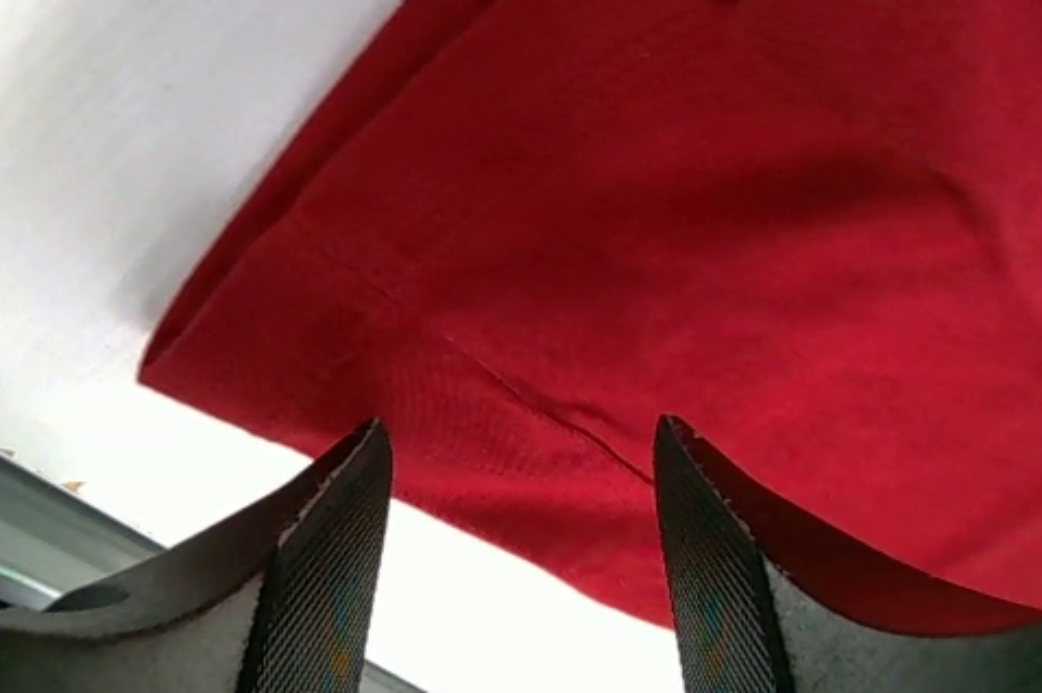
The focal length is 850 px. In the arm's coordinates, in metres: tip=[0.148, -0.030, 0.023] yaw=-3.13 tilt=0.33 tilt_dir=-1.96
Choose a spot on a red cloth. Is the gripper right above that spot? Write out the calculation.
Red cloth: pixel (770, 140)
Where the gripper would land: (510, 392)
Offset right in the picture ~ 0.043 m
Offset up in the picture ~ 0.047 m
Picture right, in the arm's axes = (cos(yaw), sin(yaw)) = (cos(-3.13), sin(-3.13)) = (-1.000, -0.012)
Picture up, in the arm's axes = (-sin(yaw), cos(yaw)) = (0.012, -1.000)
Move = offset right * picture right + offset up * picture up = 0.043 * (-1.000, -0.012) + 0.047 * (0.012, -1.000) = (-0.042, -0.048) m
New position = tip + move = (0.148, -0.030) + (-0.042, -0.048) = (0.106, -0.078) m
Distance to move = sqrt((-0.042)**2 + (-0.048)**2) = 0.064 m
Lined up (within 0.02 m)? 0.064 >= 0.02, so no
